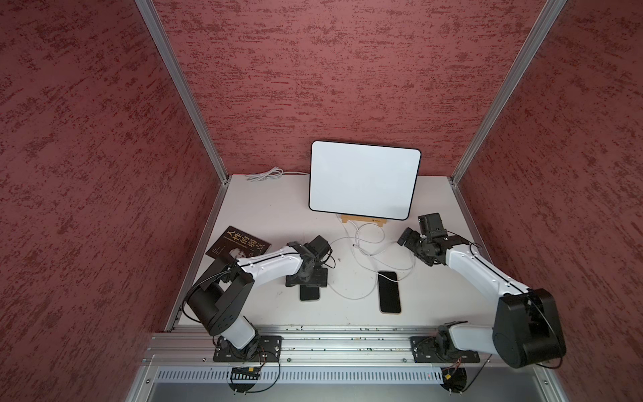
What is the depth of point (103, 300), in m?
0.603
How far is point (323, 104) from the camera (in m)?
0.962
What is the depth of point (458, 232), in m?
0.797
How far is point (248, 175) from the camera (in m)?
1.209
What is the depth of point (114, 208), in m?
0.628
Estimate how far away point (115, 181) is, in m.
0.636
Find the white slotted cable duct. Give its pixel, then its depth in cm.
(165, 375), 71.0 cm
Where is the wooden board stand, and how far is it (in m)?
(380, 221), 1.011 m
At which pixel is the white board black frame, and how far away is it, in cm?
(377, 181), 96.7 cm
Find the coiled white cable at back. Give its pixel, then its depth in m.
(252, 177), 1.195 m
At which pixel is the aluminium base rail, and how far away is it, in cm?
(320, 345), 77.0 cm
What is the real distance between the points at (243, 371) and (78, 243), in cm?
54.8
